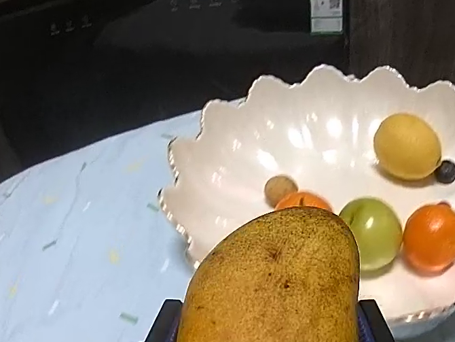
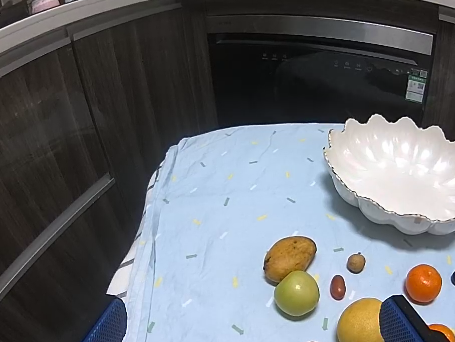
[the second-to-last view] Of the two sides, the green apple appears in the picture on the right.
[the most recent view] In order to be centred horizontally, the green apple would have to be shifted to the left.
